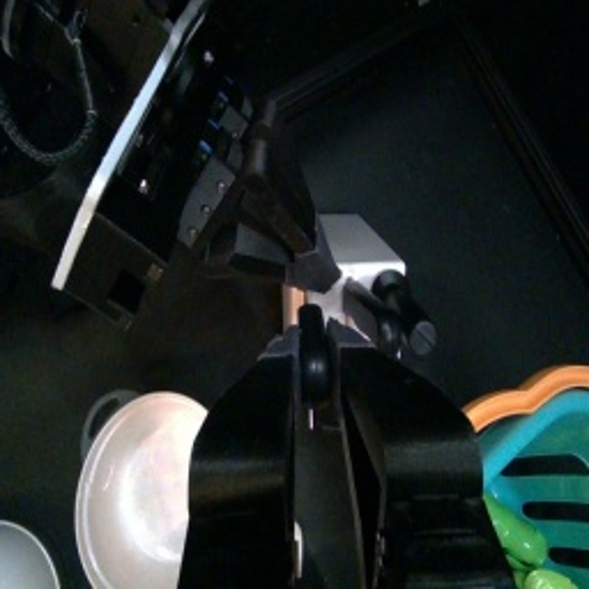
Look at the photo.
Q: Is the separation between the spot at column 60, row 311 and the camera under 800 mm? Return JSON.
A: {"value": true}
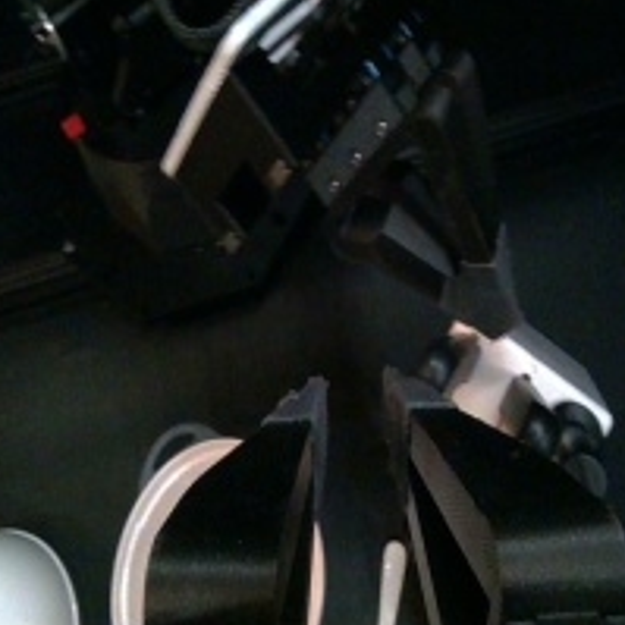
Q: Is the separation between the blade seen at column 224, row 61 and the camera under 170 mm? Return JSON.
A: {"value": true}
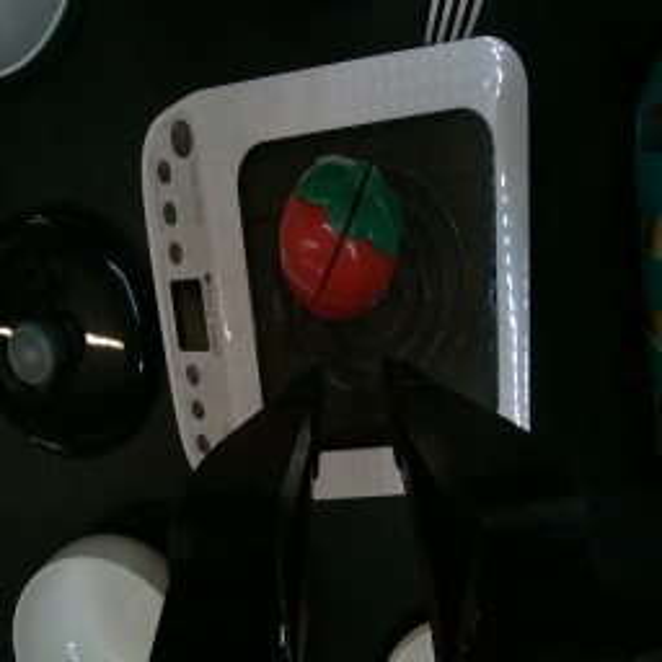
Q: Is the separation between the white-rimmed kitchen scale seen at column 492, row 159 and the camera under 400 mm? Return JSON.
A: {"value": true}
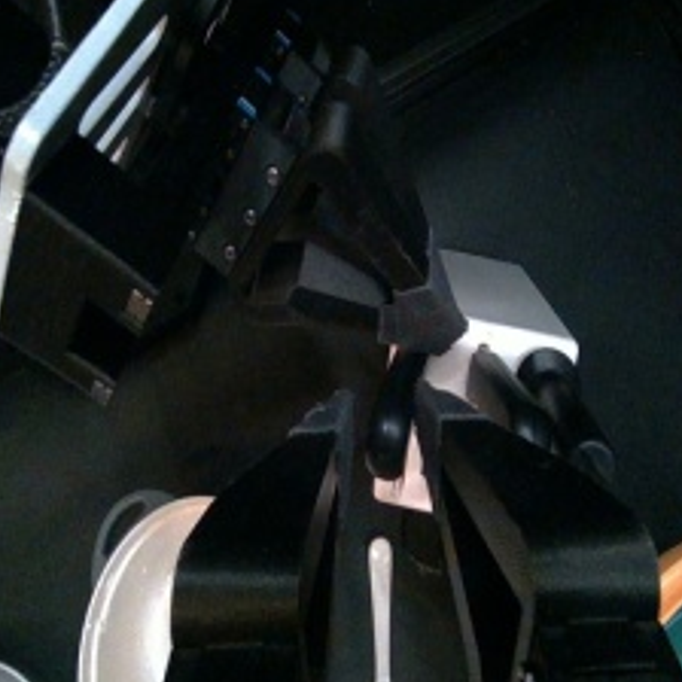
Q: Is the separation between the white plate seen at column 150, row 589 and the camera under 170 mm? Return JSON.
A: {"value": false}
